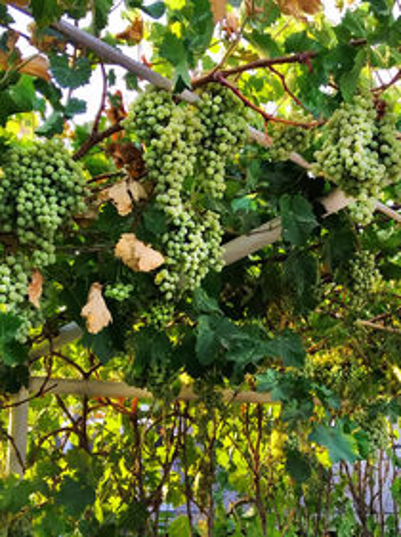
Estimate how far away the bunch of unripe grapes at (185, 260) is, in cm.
128.3
